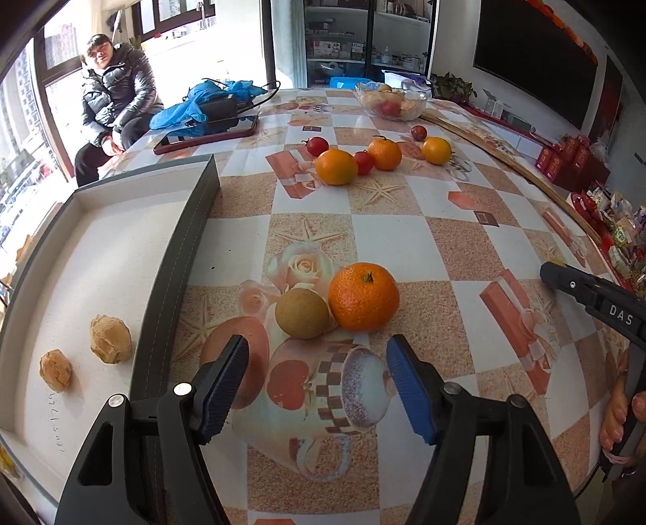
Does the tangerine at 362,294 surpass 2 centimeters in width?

Yes.

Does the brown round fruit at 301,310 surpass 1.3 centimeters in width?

Yes.

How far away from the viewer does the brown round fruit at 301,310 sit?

11.8 centimeters.

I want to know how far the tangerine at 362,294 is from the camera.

11.6 centimeters.

